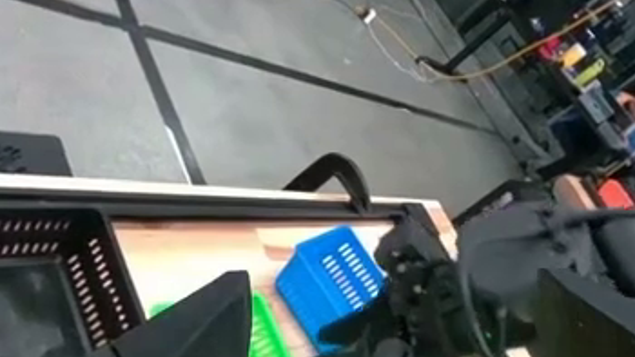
How distant is pixel [380, 308] from pixel [87, 62]? Answer in m. Answer in JSON.
Answer: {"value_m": 1.75}
Find the distance between pixel [439, 192] and the camera. Answer in m. Answer in JSON.
Answer: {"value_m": 3.32}
Which is the far one, pixel [603, 164] or pixel [380, 308]? Answer in JSON.
Answer: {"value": "pixel [603, 164]"}
Which has the larger distance to the camera, pixel [87, 62] or pixel [209, 9]? Answer in JSON.
Answer: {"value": "pixel [209, 9]"}
Report the depth value at pixel [380, 116]. Answer in m. Answer in JSON.
Answer: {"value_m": 3.37}
How far away from the viewer does pixel [374, 154] sit? Answer in m. Answer in JSON.
Answer: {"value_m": 3.03}
how far pixel [439, 192] from pixel [603, 164]
Answer in m. Answer in JSON.
Answer: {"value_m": 1.61}
